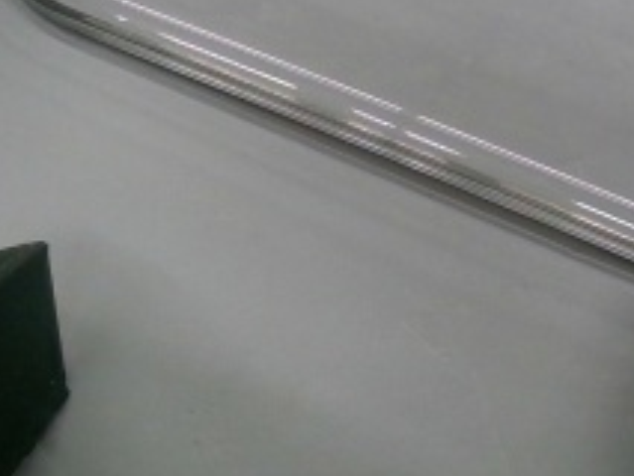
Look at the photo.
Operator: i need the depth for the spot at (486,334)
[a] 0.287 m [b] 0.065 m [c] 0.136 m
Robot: c
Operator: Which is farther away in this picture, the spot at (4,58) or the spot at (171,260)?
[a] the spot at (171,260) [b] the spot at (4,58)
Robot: b
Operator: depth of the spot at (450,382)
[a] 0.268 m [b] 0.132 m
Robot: b
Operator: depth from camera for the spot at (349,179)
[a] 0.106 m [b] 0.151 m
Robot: b
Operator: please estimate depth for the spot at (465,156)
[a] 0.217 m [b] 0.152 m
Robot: b
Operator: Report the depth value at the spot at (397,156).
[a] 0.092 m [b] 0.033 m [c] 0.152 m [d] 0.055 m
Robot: c
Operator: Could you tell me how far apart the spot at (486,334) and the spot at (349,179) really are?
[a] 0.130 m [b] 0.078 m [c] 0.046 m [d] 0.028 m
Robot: c
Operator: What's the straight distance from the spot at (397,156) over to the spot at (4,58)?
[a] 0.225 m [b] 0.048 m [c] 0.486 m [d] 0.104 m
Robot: d
